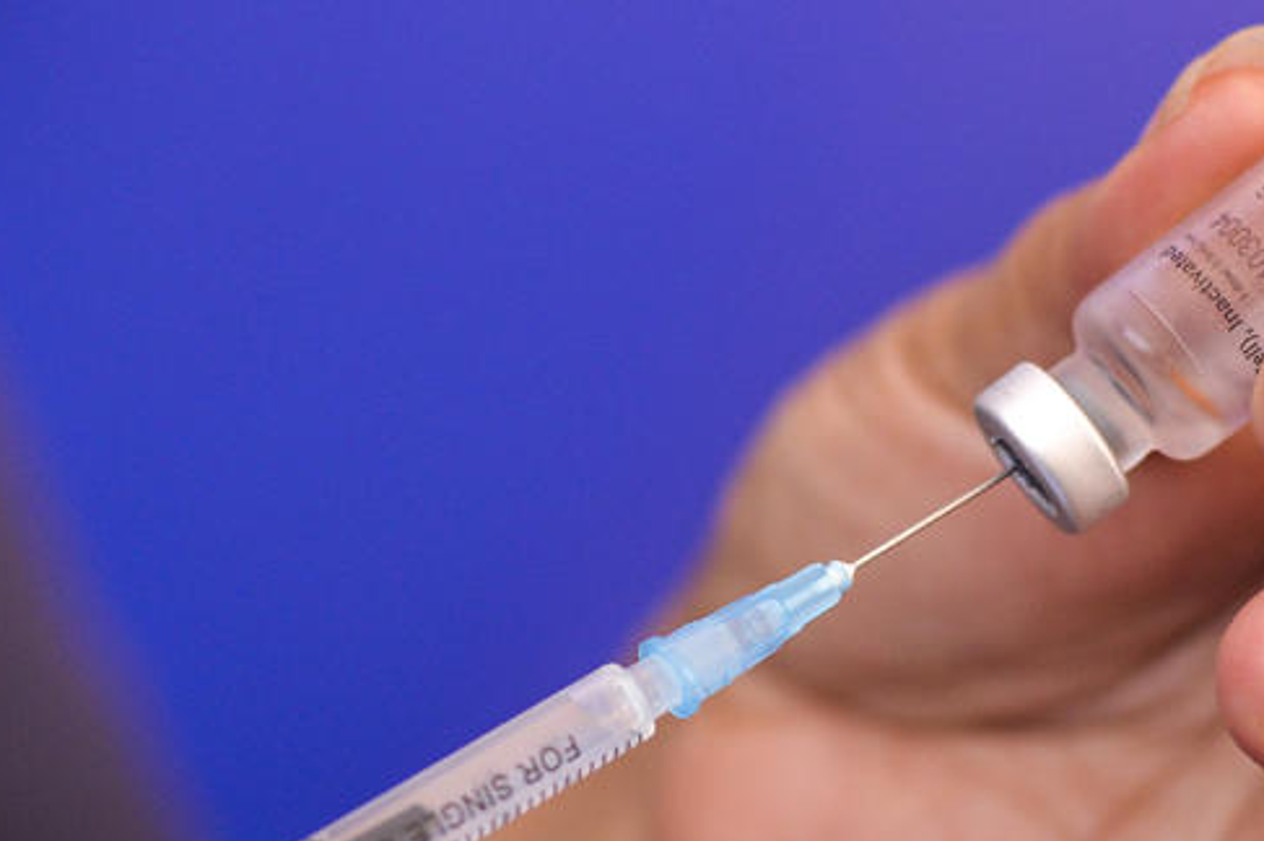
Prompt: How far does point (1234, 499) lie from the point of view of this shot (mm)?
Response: Around 236mm.

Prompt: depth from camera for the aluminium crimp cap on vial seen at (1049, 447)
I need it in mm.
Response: Around 222mm.

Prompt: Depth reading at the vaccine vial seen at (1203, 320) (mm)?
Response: Around 223mm.

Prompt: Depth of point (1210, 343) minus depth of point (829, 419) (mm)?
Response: Around -36mm.

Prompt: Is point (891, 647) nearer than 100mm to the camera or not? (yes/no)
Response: No.

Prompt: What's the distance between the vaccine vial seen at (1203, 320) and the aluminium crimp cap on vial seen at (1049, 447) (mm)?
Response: Around 15mm.

